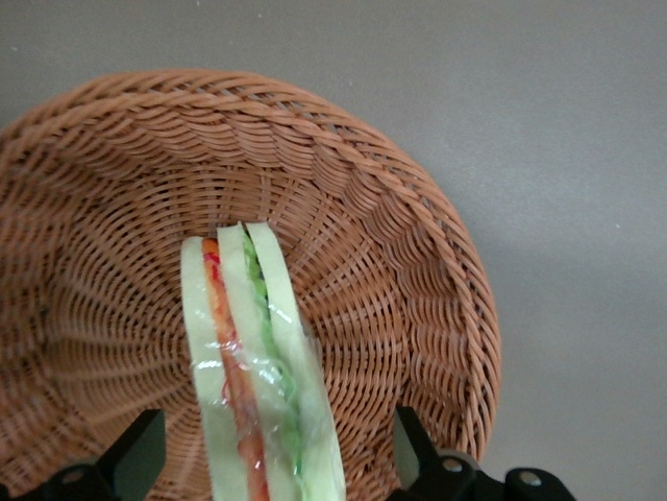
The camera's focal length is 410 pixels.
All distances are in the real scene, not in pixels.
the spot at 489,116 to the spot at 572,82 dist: 0.05 m
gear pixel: not in the image
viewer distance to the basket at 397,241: 0.21 m
